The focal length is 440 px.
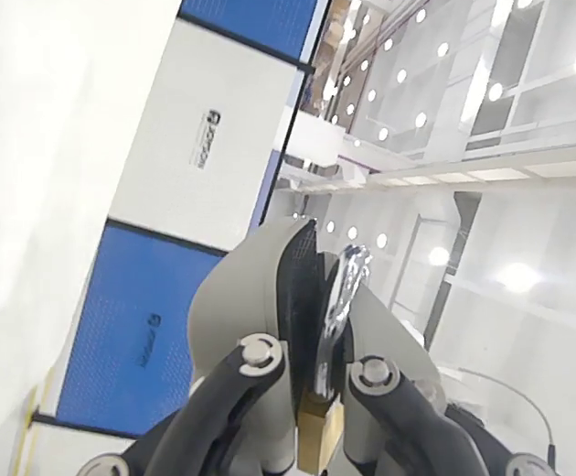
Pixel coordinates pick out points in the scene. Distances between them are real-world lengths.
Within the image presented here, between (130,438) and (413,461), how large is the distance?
374.3 centimetres

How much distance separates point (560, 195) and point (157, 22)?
6242mm

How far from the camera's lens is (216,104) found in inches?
121.65

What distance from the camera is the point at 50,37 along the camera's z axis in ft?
0.92

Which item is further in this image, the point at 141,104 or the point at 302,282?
the point at 141,104

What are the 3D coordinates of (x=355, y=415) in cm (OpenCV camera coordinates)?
(1.4, 3.8, 9.1)

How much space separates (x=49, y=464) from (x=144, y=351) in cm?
114.4

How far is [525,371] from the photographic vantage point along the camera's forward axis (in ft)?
17.56

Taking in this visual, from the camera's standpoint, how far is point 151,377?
325.1 cm

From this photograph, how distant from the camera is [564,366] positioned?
494.3 cm

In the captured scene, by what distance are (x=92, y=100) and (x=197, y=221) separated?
2.82m

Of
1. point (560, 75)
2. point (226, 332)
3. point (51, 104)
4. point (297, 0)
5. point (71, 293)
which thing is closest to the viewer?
point (226, 332)

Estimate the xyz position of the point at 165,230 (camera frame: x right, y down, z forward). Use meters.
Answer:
(-0.858, -0.052, 3.161)

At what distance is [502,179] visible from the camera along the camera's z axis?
6.03 metres

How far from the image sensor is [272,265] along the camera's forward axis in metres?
0.11

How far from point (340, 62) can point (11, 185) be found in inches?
359.46

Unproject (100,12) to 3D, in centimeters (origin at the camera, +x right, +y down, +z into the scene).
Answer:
(-14.2, -17.0, 34.6)

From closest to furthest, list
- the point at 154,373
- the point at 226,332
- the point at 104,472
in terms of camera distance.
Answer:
the point at 104,472 < the point at 226,332 < the point at 154,373

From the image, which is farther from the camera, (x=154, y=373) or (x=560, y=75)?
(x=560, y=75)

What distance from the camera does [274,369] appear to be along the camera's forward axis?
0.290 ft

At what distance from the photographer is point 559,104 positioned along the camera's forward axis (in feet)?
16.91

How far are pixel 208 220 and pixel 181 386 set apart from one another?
1268 mm

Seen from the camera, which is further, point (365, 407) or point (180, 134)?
point (180, 134)
